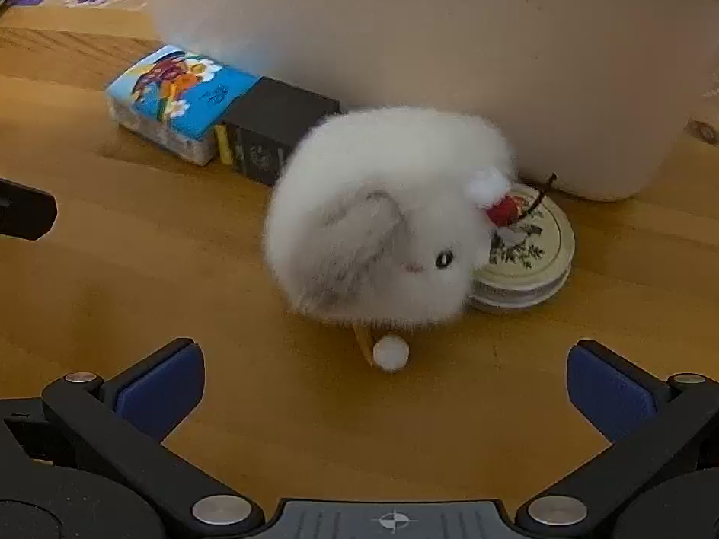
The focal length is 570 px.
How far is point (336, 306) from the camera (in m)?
0.167
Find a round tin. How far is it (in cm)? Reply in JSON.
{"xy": [531, 262], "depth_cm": 20.0}
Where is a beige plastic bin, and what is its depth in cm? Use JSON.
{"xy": [397, 45], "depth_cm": 20.7}
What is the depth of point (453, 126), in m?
0.179
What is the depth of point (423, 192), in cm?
16.3
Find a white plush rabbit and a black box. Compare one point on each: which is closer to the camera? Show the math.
White plush rabbit: at (390, 228), depth ≈ 16.1 cm
Black box: at (272, 132), depth ≈ 22.1 cm
Compare the depths: 16.1 < 22.1
Closer to the camera: white plush rabbit
